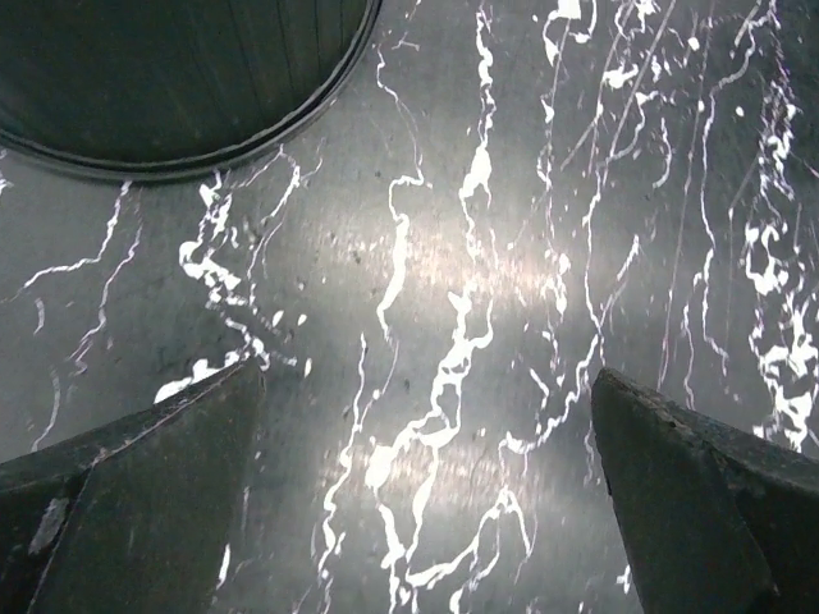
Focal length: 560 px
how far is the dark round bin at [127, 88] in front of gripper along the direction its pointing
Use centimetres. Leave out the unit. Answer: 10.0
The dark round bin at [127, 88] on the left side of the tool? Answer: yes
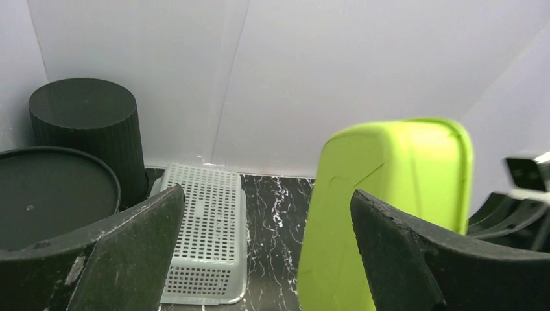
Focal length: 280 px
how far is the dark round bin at [59, 188] in front of gripper along the direction its pointing
Use centimetres. Leave out the unit. Answer: 15.7
The dark round bin at [59, 188] on the left side of the tool? Answer: yes
